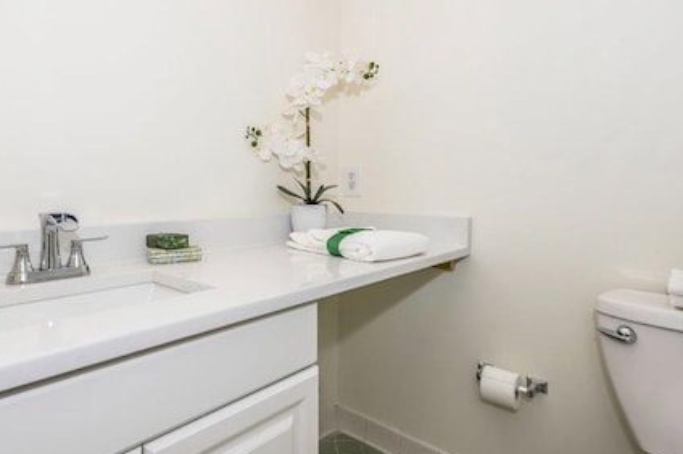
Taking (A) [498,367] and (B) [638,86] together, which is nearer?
(B) [638,86]

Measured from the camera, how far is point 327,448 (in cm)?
179

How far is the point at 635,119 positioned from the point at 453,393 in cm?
98

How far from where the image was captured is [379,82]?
165 centimetres

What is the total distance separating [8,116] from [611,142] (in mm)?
1453

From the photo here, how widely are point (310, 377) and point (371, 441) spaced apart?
3.32ft

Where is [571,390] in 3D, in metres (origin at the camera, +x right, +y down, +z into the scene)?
(0.62, 0.44, 1.35)

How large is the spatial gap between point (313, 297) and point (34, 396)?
474 mm

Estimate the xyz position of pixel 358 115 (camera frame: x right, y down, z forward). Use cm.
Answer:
(6, -44, 172)

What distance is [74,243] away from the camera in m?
0.95

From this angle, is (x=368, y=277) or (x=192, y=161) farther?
(x=192, y=161)

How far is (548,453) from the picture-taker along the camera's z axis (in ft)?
4.61

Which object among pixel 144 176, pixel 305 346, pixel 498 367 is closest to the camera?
pixel 305 346

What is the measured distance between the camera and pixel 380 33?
1.63 metres

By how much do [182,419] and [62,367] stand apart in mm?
229

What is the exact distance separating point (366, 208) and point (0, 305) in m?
1.19

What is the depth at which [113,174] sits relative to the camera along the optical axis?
3.57 feet

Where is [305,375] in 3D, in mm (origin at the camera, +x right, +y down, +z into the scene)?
(-77, 293, 925)

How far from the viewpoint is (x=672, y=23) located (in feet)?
3.66

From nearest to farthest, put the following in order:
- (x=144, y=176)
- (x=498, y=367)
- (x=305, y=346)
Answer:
(x=305, y=346), (x=144, y=176), (x=498, y=367)

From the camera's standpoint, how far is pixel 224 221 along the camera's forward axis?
4.43 ft

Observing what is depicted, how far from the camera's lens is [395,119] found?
1.62 m

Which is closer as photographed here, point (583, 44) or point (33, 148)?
point (33, 148)
